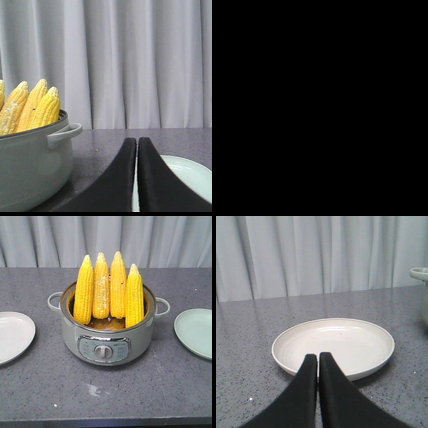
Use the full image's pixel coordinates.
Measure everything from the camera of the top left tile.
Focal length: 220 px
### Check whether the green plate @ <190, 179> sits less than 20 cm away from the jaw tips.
no

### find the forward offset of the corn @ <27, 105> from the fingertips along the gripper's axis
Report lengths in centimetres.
32.1 cm

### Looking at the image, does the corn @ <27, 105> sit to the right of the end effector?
no

